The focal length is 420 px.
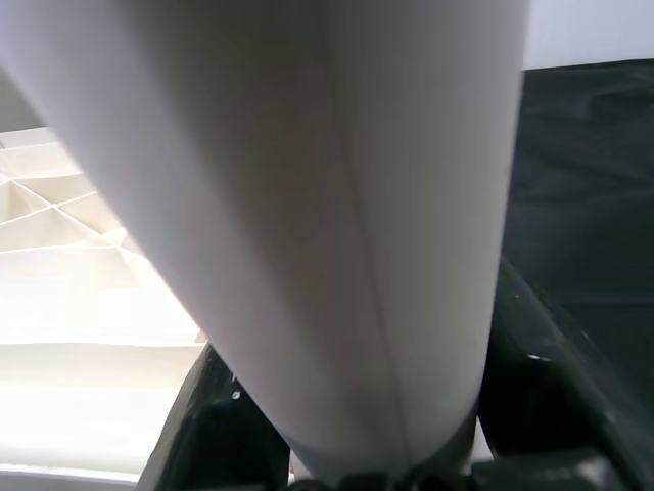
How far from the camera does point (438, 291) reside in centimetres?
5.8

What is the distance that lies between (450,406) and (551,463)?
0.015m

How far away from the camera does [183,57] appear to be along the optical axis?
39 mm

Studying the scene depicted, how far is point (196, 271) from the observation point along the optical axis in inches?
2.19

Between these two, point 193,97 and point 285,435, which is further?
point 285,435

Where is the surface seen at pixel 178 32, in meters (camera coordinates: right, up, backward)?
(-0.014, 0.019, -0.038)

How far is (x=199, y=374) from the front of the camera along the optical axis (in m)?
0.066

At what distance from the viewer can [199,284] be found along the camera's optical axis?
57 millimetres

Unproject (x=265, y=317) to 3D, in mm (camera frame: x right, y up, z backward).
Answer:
(-9, -11, -58)

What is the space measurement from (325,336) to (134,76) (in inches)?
1.55

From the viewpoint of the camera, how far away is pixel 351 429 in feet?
0.190

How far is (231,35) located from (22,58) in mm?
23

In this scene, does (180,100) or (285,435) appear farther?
(285,435)

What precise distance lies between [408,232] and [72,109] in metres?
0.041

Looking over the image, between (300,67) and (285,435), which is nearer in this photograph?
(300,67)

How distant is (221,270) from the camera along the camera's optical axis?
0.054 metres

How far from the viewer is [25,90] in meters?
0.046

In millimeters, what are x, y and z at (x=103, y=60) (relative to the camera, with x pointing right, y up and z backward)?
(-22, 17, -40)

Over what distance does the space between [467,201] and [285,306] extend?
0.028 meters

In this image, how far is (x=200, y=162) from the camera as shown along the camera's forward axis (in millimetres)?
45
